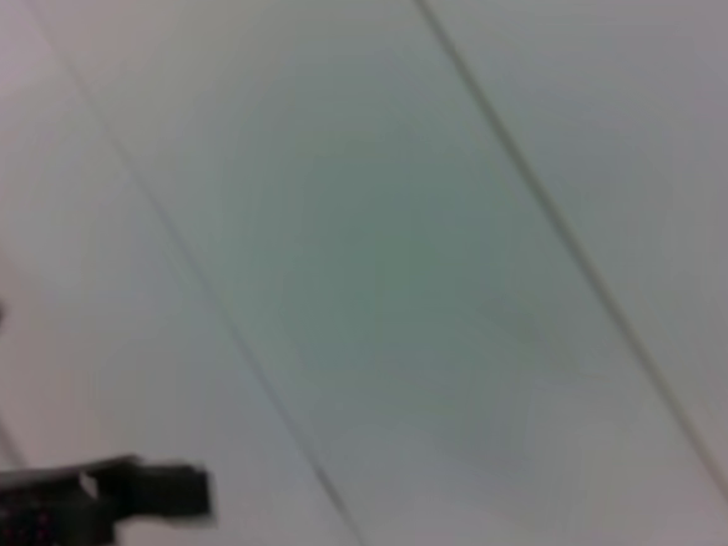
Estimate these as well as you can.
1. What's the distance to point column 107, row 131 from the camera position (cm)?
77.6 centimeters
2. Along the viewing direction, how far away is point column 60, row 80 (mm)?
800 millimeters
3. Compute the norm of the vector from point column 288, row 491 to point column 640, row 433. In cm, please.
40.7 centimeters
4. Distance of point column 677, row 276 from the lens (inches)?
17.2 inches
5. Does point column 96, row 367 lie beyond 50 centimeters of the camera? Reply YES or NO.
YES
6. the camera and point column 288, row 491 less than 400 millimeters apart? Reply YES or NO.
NO
